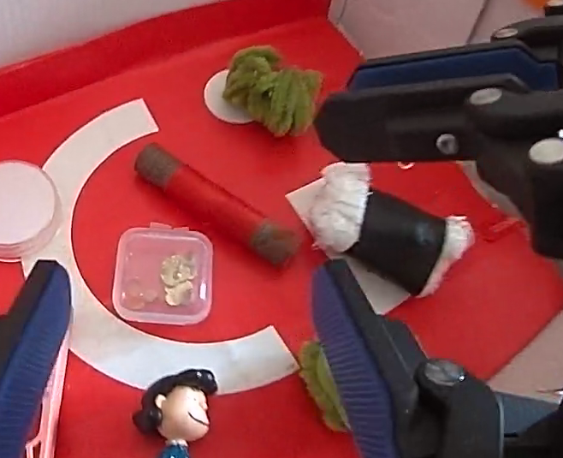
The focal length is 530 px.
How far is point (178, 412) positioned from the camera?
0.485 ft

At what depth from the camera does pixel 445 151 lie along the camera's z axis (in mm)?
111

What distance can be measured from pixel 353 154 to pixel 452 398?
2.90 inches

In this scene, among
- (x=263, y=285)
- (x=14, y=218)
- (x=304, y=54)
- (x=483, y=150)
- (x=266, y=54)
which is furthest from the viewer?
(x=304, y=54)

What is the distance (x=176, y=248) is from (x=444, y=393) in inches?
4.83

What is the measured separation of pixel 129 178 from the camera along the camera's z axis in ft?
0.682

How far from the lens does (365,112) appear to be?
4.91 inches

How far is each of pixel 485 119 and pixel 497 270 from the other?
0.458 feet

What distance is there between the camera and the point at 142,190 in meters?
0.207

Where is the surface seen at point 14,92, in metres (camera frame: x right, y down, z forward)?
(-0.114, -0.056, 0.198)

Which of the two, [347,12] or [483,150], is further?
[347,12]

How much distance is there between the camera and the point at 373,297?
20.2 cm

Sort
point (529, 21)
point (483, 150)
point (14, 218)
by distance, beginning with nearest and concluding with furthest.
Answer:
point (483, 150) < point (529, 21) < point (14, 218)

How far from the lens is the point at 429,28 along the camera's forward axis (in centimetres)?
23.1

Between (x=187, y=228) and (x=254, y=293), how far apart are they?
0.037m

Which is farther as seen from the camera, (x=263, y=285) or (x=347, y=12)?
(x=347, y=12)

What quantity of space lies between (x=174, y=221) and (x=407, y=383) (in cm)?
14.0

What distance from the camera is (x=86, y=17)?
19.5 cm

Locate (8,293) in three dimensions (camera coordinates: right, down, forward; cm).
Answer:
(-9.8, 2.7, 17.3)

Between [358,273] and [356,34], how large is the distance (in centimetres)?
13.9

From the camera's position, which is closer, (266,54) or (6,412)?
(6,412)

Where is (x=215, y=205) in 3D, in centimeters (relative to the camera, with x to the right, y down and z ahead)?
(-2.5, -0.9, 20.0)

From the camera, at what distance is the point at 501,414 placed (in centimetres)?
7.4
